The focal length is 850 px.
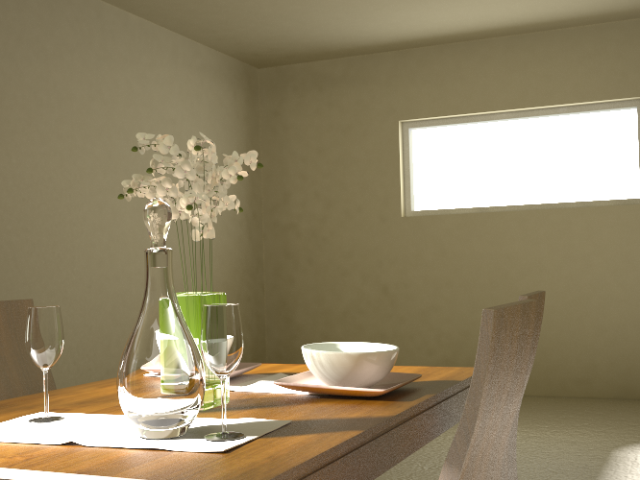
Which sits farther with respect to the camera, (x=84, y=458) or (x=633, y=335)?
(x=633, y=335)

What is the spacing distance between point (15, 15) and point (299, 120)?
10.3ft

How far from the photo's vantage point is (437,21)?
663cm

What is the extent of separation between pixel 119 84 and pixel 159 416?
16.3 ft

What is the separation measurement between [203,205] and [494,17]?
17.4 ft

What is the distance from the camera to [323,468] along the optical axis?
1.38 m

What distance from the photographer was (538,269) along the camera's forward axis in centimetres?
694

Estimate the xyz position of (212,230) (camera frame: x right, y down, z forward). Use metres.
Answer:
(-0.23, -0.02, 1.84)

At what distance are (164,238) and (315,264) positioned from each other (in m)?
6.23

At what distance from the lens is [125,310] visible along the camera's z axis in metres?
6.05

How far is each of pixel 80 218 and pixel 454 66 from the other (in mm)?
3435

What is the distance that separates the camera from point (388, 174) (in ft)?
24.6

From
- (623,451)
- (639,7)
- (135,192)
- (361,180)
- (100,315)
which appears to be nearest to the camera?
(135,192)

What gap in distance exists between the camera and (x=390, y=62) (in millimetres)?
7503

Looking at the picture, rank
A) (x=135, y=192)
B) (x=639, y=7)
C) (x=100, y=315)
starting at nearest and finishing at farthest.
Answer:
(x=135, y=192) < (x=100, y=315) < (x=639, y=7)

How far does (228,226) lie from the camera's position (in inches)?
292

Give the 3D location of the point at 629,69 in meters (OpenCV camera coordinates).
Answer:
(2.44, -1.34, 6.68)

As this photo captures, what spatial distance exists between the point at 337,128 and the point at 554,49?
1992 millimetres

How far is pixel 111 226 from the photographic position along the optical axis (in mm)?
5952

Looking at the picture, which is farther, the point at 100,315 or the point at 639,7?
the point at 639,7

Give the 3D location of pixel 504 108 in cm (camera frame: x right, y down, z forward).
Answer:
(153, -109, 708)

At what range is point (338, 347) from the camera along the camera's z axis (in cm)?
213

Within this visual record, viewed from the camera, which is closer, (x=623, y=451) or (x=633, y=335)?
(x=623, y=451)
